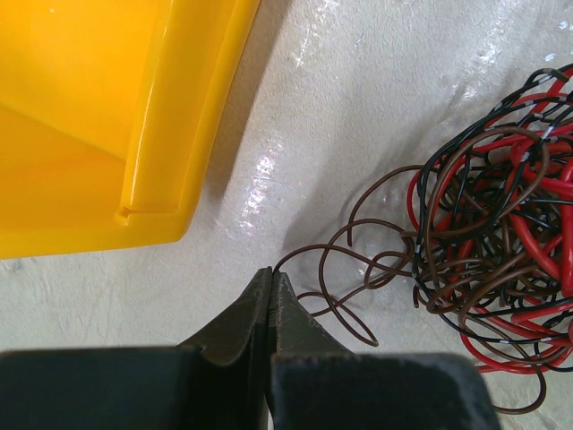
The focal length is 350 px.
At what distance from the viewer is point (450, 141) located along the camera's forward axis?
129 mm

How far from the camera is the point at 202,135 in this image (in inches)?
4.80

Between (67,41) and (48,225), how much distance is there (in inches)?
3.52

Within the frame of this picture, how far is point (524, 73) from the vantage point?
125 mm

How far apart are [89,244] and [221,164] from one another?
6.4 cm

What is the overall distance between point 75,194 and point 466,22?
15.2cm

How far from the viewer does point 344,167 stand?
0.486 ft

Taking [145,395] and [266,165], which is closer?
[145,395]

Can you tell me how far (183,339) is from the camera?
197 millimetres

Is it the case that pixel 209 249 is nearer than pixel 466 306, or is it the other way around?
pixel 466 306

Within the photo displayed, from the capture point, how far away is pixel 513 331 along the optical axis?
14.5 cm

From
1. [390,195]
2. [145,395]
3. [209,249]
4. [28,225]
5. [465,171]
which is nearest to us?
[145,395]

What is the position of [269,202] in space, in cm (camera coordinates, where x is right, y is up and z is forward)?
(-1.0, 0.7, 15.9)

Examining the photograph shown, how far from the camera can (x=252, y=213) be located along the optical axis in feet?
0.535

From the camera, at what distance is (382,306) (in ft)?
0.552

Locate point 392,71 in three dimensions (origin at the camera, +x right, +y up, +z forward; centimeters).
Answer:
(3.8, 5.6, 13.2)

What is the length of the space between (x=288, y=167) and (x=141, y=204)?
6.2 centimetres
